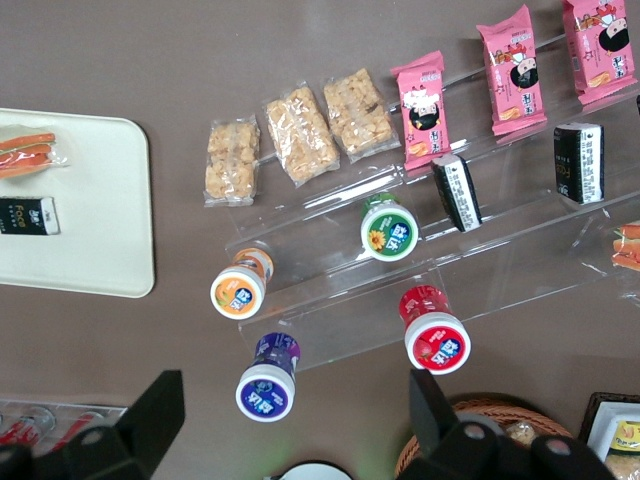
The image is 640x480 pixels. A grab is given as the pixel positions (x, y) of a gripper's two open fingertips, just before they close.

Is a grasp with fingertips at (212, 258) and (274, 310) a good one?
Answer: Yes

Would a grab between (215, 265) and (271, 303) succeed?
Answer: Yes

